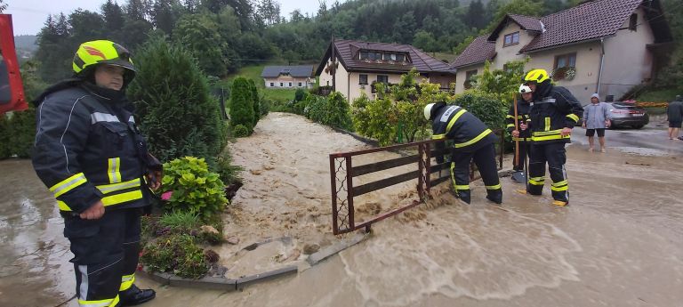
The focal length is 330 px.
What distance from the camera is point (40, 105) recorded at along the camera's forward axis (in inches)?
83.5

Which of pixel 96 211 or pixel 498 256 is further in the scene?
pixel 498 256

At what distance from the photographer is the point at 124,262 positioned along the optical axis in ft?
8.55

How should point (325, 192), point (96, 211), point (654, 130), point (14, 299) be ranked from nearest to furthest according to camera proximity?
1. point (96, 211)
2. point (14, 299)
3. point (325, 192)
4. point (654, 130)

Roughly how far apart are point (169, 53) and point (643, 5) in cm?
2829

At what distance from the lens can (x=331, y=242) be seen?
12.8 feet

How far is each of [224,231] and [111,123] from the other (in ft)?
7.15

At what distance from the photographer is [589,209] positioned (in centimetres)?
488

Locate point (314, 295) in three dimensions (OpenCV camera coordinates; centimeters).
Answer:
(-24, 127, 290)

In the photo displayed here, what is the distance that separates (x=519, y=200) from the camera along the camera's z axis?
5.33 meters

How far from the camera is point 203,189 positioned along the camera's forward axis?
419 centimetres

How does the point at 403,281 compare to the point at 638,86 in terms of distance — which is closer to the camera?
the point at 403,281

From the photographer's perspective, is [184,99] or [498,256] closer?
[498,256]

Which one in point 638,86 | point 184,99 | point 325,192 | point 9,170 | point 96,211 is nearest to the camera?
point 96,211

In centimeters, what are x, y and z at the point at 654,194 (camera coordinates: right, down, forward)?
(535, 70, 558)

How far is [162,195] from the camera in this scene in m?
4.02

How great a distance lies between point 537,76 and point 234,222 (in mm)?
4986

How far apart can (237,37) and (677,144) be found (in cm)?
8058

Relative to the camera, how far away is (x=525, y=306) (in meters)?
2.70

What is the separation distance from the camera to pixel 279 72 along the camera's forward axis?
222 feet

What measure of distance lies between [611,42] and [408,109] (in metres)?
18.5

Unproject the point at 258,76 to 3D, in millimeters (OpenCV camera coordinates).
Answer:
(-17985, -16542, 70500)

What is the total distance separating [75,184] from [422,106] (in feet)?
26.2
